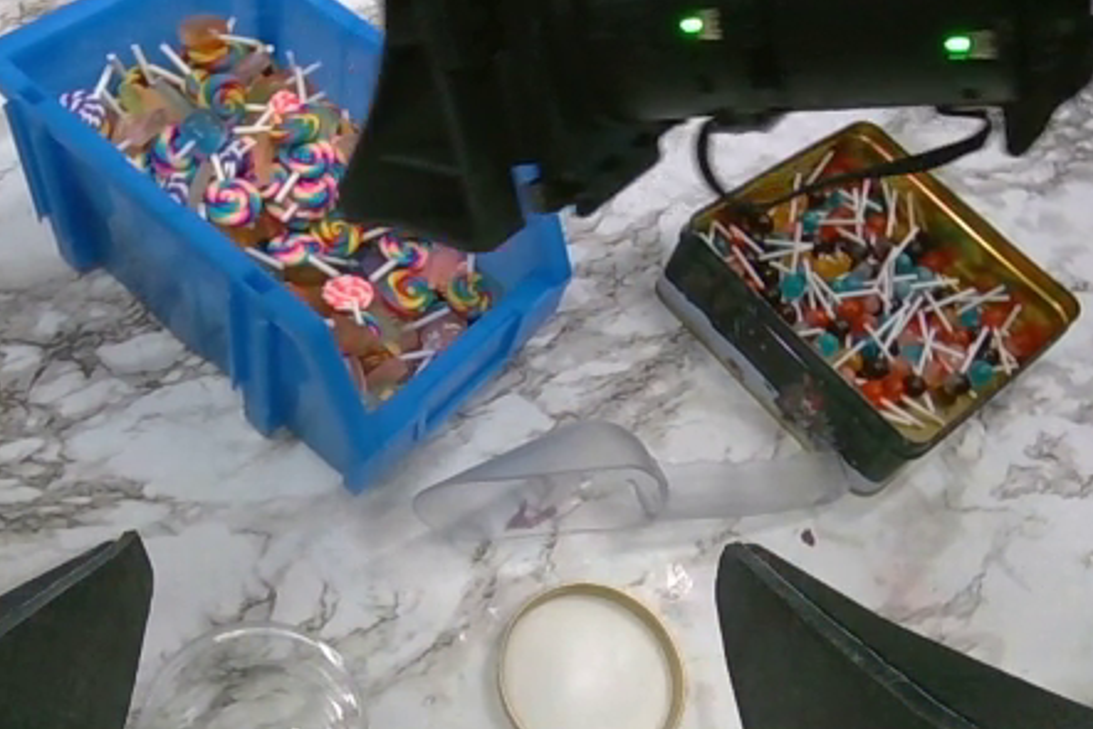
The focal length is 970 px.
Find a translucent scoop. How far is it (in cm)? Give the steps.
Position in the image: (584, 478)
Opposite edges: (425, 489), (834, 459)
Apparent size = √((834 - 425)² + (489 - 459)²) = 410 px
Real size ≈ 22.1 cm
Depth = focal length · real size / apparent size = 970 · 22.1 / 410 = 52.3 cm
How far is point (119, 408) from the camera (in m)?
0.464
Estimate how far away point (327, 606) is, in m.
0.435
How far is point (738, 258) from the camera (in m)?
0.560
